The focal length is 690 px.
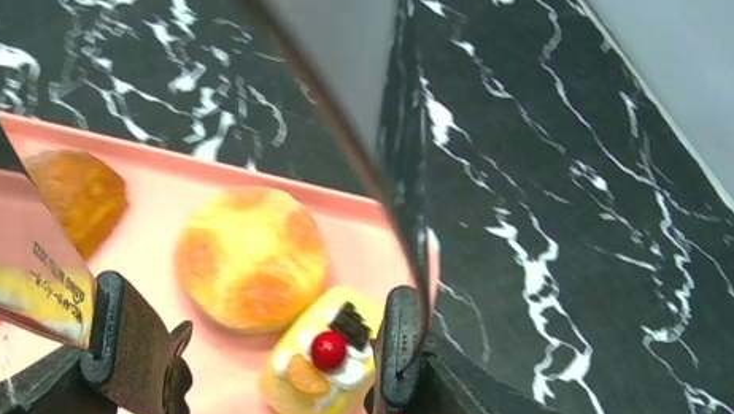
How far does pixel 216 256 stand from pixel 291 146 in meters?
0.094

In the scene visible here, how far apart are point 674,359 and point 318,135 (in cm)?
19.6

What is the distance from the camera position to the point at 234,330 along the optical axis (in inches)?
11.71

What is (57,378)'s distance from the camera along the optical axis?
0.100 metres

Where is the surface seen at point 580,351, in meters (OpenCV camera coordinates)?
(0.093, 0.064, 0.310)

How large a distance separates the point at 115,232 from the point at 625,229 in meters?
0.244

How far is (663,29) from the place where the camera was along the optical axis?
1.343ft

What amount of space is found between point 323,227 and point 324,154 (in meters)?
0.045

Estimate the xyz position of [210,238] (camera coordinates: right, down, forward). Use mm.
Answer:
(-66, 13, 283)

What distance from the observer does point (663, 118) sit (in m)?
0.381

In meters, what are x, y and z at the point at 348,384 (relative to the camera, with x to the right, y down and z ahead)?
(-0.007, 0.063, 0.242)

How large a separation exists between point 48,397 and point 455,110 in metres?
0.304

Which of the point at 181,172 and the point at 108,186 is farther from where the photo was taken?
the point at 181,172

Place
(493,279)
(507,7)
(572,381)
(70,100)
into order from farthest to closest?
(507,7), (70,100), (493,279), (572,381)

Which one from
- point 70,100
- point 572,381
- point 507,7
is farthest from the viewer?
point 507,7

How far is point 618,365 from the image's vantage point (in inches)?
12.15

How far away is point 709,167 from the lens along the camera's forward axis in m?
0.374

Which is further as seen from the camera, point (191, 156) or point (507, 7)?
point (507, 7)

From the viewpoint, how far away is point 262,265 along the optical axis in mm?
277

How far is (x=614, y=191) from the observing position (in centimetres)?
35.5

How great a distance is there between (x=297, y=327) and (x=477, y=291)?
97mm

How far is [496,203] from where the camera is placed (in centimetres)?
34.6
